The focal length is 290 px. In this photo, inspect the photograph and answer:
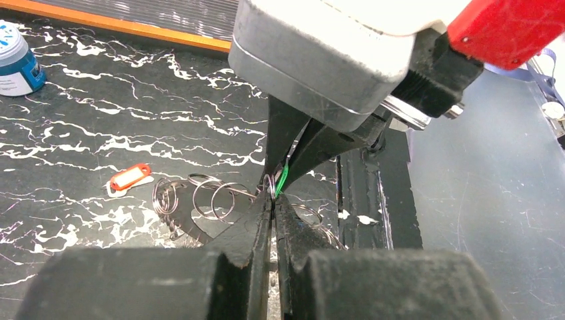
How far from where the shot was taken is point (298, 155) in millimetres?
168

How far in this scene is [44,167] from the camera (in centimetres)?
34.4

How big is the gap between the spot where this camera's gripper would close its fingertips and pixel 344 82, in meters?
0.093

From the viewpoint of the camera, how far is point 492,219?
0.460 meters

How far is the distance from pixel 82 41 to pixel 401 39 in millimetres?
548

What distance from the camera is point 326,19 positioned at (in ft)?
0.200

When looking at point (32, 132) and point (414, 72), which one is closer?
point (414, 72)

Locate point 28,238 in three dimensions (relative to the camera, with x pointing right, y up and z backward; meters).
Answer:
(-0.265, -0.081, -0.303)

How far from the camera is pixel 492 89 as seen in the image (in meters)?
0.657

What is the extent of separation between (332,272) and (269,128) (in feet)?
0.416

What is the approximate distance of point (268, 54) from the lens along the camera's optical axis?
69 mm

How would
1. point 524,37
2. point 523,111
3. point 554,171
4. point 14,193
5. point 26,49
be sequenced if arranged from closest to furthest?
point 524,37
point 14,193
point 26,49
point 554,171
point 523,111

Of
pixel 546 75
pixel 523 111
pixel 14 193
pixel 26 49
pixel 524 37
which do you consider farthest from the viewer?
pixel 546 75

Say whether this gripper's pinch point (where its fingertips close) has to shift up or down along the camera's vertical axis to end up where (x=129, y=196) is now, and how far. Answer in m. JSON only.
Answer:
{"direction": "down", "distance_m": 0.023}

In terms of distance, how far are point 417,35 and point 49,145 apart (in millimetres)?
432

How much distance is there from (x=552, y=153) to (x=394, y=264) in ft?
2.574

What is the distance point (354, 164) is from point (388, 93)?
400 mm

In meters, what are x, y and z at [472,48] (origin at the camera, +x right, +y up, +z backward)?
(0.043, 0.025, -0.063)

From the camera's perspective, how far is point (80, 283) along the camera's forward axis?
3.1 centimetres

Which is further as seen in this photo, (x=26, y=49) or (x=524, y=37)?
(x=26, y=49)

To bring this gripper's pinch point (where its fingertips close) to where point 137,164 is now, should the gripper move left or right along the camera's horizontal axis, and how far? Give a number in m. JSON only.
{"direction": "left", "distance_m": 0.178}

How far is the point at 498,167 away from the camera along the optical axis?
526 mm

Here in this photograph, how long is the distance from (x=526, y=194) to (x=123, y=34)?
2.478 ft

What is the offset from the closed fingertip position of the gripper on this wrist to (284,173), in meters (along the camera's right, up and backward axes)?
(0.007, 0.011, -0.025)

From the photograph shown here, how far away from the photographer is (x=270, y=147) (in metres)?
0.172

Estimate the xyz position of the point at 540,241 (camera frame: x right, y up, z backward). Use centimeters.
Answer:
(42.4, -12.6, -46.0)

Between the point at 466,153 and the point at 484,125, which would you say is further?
the point at 484,125
